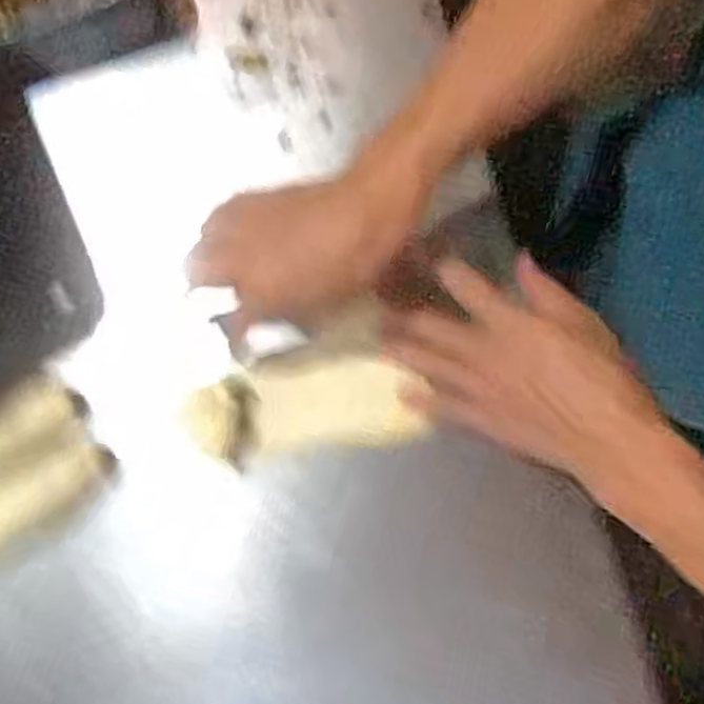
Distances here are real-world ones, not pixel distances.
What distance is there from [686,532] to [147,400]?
1.115 ft

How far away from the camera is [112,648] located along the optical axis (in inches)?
20.71

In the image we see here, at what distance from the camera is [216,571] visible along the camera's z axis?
52.9 cm

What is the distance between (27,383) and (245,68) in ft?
0.878

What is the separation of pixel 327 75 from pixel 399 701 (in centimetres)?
42.2

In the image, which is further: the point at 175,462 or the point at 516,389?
the point at 175,462

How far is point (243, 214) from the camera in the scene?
45.2 centimetres

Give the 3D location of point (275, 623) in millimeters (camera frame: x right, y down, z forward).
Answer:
(-50, 171, 531)

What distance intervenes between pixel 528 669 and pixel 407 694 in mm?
78

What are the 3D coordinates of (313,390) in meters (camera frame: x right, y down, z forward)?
(-0.026, 0.023, 0.516)

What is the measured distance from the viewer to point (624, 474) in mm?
411

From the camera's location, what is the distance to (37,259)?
1.761 ft

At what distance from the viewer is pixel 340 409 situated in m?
0.514

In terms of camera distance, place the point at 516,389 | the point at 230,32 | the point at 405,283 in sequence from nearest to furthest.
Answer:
the point at 516,389 < the point at 405,283 < the point at 230,32

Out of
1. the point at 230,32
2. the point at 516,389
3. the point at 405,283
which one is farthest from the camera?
the point at 230,32

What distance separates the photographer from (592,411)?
41.6cm

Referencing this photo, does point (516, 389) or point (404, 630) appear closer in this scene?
point (516, 389)

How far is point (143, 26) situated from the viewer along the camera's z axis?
531 millimetres

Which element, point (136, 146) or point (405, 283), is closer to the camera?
point (405, 283)

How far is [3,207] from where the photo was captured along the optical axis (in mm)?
530

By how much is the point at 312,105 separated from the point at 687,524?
35.6 centimetres

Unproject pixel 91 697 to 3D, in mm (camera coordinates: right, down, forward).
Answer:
(-165, 214, 526)

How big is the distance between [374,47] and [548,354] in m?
0.266
